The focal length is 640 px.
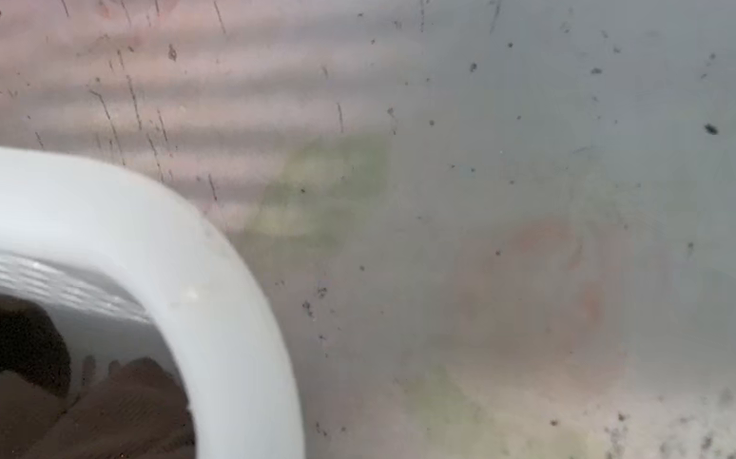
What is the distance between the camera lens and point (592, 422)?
17.0 cm

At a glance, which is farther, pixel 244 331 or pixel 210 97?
pixel 210 97

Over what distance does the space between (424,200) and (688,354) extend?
0.068 meters

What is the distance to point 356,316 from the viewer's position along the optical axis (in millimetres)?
182

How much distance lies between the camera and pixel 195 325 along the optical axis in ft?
0.283

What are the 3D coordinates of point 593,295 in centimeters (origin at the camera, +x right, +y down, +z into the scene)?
(5.2, 1.6, 17.2)

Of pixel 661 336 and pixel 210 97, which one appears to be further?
pixel 210 97

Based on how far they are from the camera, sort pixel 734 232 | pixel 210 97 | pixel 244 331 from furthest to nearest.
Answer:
pixel 210 97, pixel 734 232, pixel 244 331

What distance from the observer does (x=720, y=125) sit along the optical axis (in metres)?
0.171

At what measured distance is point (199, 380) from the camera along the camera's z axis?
3.36 inches

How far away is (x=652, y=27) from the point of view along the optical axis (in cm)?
17.4

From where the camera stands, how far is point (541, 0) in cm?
17.9

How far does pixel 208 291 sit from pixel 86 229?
0.023 meters

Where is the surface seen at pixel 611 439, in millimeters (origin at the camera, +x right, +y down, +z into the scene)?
(55, 48, 169)

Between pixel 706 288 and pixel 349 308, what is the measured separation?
0.083m

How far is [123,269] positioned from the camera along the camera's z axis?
9.0cm

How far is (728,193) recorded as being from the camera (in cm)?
16.9

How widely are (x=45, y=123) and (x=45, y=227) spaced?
13.2cm

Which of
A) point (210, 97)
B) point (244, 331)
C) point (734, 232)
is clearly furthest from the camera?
point (210, 97)

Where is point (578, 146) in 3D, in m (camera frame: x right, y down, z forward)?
(0.049, -0.018, 0.175)

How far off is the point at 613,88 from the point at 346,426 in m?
0.105

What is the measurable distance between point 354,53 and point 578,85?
0.057m
